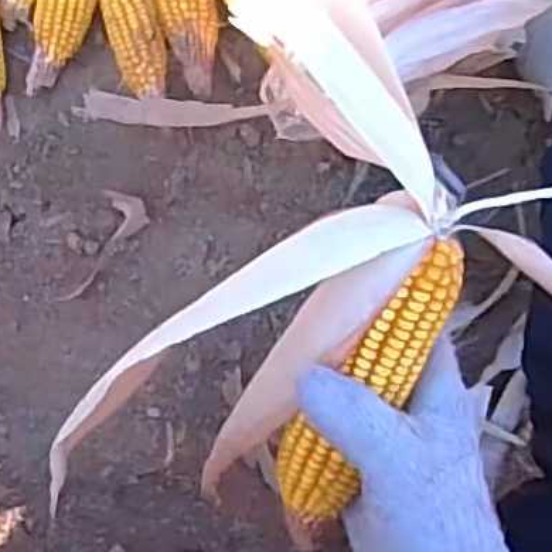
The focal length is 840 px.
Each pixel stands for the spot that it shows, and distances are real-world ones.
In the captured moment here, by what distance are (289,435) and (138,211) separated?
323mm

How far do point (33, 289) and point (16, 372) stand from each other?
70 mm

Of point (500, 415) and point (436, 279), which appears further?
point (500, 415)

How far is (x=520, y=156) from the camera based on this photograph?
0.73 meters

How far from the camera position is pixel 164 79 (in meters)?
0.66

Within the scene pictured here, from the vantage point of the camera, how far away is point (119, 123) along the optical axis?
676mm

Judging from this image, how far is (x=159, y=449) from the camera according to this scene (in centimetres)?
69.2

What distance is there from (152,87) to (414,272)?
0.36 metres

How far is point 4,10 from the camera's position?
0.65 meters

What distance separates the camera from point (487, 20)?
1.888ft

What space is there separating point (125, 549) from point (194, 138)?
1.131 ft

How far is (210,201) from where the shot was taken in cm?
69.8

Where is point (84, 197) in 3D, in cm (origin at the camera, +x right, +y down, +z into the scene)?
(-15.9, -6.5, 68.2)

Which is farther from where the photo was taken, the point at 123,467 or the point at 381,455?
the point at 123,467

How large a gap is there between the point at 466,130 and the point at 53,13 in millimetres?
358

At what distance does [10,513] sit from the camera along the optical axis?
68.6 cm

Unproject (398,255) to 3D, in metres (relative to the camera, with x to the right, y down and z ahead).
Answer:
(0.052, -0.009, 0.359)

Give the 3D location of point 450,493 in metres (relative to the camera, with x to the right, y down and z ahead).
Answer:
(0.073, 0.091, 0.363)

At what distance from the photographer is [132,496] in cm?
69.9

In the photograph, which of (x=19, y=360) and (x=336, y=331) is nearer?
(x=336, y=331)

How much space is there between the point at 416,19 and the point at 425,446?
31.0 centimetres
